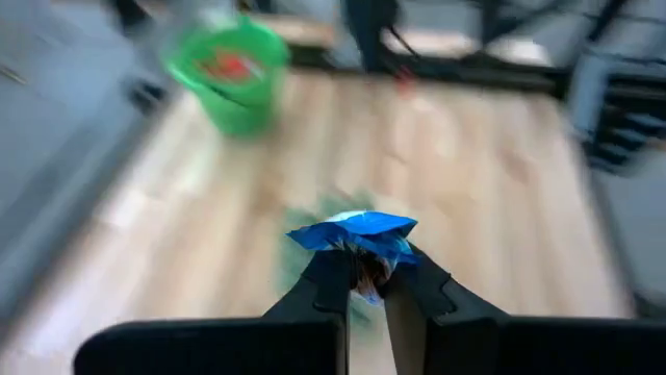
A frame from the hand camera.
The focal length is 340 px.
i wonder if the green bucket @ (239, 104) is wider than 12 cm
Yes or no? Yes
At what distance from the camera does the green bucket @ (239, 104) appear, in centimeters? It's about 47.9 cm away.
